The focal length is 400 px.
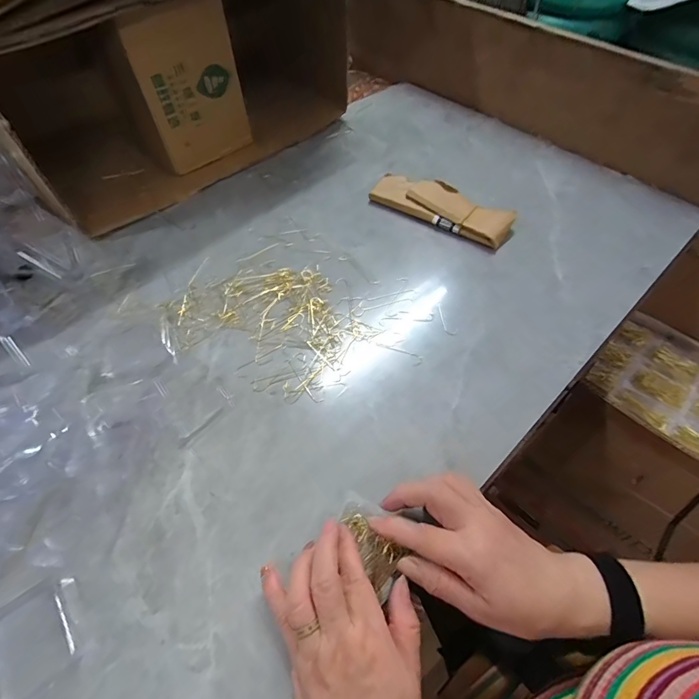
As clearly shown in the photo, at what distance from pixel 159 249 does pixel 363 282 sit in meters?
0.29

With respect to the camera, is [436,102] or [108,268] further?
[436,102]

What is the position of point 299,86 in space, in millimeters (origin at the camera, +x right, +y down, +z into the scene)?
(-93, -490, 754)

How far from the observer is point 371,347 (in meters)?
0.44

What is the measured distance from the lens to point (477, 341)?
45.2 centimetres

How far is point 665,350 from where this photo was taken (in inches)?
27.65

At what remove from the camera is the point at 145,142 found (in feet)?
2.10

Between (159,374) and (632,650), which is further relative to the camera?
(159,374)

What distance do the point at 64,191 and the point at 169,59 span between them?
323mm

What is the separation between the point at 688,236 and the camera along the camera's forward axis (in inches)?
21.62

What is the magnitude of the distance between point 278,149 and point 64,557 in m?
0.64

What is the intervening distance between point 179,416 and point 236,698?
224 millimetres

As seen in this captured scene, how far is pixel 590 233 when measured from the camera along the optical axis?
0.58 meters

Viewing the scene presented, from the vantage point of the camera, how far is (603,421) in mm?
527

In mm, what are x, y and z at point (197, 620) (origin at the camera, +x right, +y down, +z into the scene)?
(-112, 201, 300)

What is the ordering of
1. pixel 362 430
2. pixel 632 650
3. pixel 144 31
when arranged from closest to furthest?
pixel 632 650, pixel 362 430, pixel 144 31

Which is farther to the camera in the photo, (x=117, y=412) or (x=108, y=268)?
(x=108, y=268)

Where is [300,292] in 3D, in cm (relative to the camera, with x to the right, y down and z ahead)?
(-5.9, -6.9, 48.7)

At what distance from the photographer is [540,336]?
46.4 centimetres

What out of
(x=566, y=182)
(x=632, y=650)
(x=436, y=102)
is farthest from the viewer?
(x=436, y=102)

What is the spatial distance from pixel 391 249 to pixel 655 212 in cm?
37.4

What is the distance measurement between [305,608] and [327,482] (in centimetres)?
10.6

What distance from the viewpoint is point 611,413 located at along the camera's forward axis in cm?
50.2
